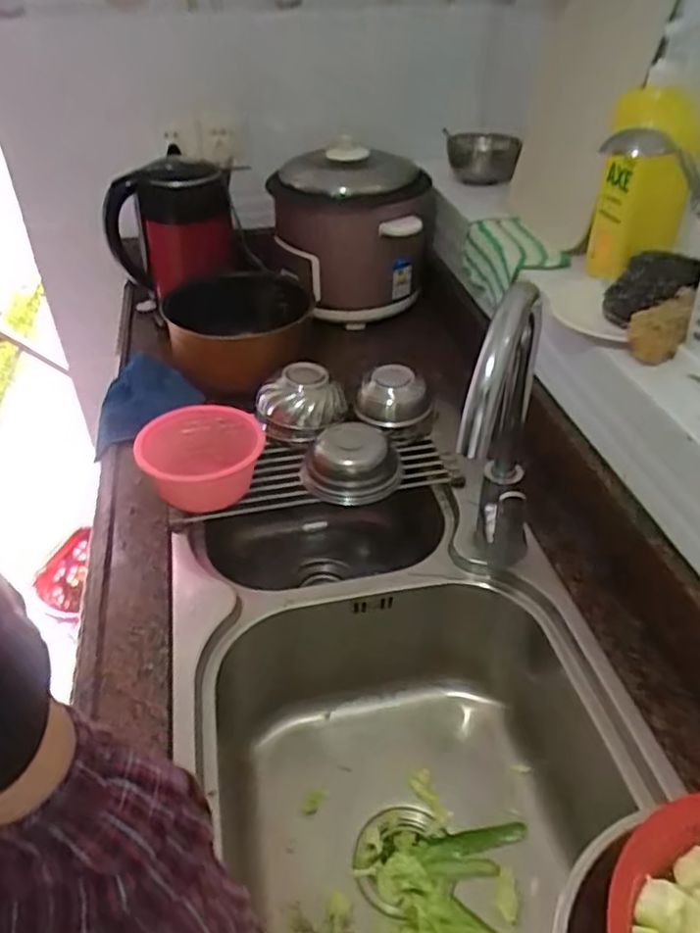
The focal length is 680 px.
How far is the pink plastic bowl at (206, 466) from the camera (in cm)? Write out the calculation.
Edge pixels: (132, 448), (264, 448)
True size ≈ 16.3 cm
Size in pixels = 264 − 132 = 132 px
Depth = focal length × true size ÷ size in pixels = 680 × 16.3 ÷ 132 = 84.0 cm
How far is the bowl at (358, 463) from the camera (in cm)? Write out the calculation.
Edge pixels: (300, 468), (402, 468)
True size ≈ 12.8 cm
Size in pixels = 402 − 300 = 102 px
Depth = focal length × true size ÷ size in pixels = 680 × 12.8 ÷ 102 = 85.3 cm
